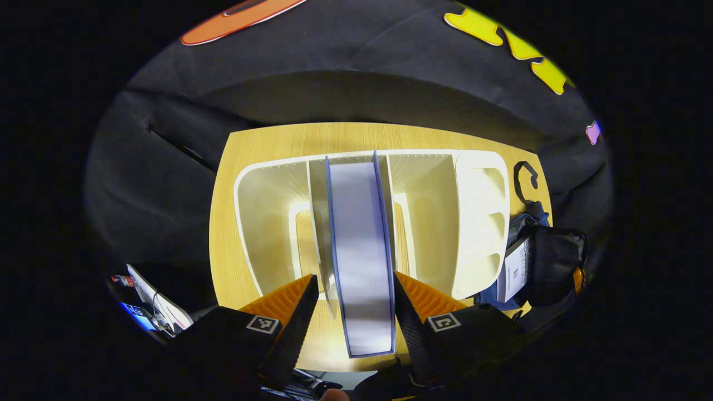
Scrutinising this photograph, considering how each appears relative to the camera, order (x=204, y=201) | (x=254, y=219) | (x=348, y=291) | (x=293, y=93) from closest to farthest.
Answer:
(x=348, y=291), (x=254, y=219), (x=293, y=93), (x=204, y=201)

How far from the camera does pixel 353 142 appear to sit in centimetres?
36.7

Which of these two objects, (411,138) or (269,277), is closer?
(269,277)

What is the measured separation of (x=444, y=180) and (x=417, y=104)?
0.757 ft

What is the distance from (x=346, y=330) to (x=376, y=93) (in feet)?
1.285

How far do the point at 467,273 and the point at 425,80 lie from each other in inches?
14.38

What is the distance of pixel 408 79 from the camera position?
0.233 metres

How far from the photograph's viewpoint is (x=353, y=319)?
3.64 inches

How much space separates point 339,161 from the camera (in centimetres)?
16.7

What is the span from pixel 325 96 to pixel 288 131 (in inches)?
5.28

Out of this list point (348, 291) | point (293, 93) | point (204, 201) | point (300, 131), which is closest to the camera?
point (348, 291)

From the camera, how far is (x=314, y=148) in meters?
0.358

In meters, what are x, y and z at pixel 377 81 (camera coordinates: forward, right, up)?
(0.243, 0.040, 0.247)

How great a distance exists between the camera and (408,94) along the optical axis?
277 millimetres

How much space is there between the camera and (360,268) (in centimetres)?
9.9

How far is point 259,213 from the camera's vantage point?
7.49 inches

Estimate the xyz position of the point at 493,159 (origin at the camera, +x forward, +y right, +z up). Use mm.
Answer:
(173, 182, 65)

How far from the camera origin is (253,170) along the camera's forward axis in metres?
0.153

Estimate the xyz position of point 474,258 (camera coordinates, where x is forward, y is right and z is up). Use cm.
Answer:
(18.4, 15.7, -8.4)

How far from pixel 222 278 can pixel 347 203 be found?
39.2 centimetres

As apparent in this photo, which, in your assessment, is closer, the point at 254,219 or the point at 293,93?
the point at 254,219

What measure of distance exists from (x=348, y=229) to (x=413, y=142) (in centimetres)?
36.1

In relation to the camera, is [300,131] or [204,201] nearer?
[300,131]
